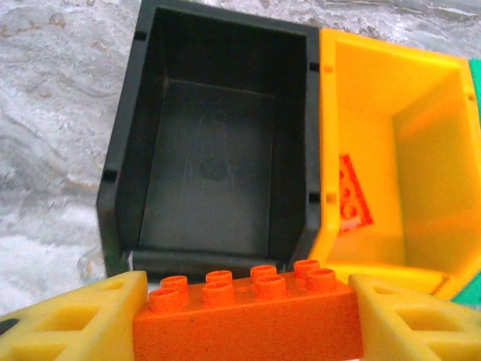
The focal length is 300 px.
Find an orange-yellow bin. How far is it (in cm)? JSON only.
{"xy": [400, 112], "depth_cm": 27.7}
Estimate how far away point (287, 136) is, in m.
0.22
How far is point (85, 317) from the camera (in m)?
0.07
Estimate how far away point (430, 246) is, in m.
0.23
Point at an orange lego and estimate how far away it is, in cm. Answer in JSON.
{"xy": [297, 315], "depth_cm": 7.6}
